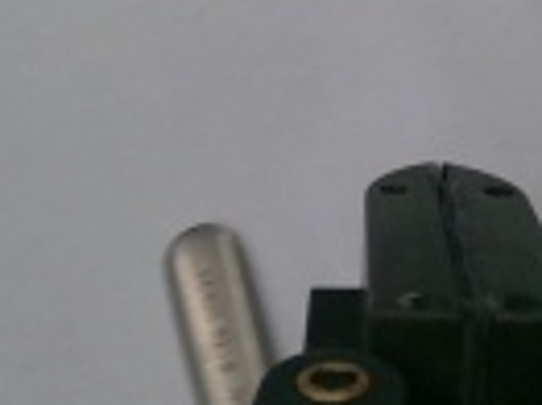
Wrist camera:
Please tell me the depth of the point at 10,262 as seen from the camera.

0.164 meters.

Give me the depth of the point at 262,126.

0.163 meters.

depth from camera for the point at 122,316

0.154 meters.

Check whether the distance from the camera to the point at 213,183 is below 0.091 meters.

No.

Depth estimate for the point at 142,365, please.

0.149 meters.

